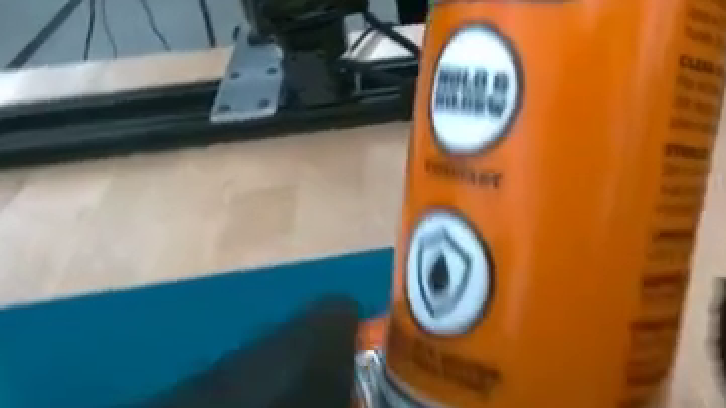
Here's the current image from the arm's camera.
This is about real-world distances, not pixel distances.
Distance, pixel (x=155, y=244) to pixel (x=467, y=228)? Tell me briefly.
Around 15.4 inches, point to point.

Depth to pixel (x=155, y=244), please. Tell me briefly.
17.6 inches, roughly.

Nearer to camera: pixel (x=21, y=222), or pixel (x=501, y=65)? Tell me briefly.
Pixel (x=501, y=65).

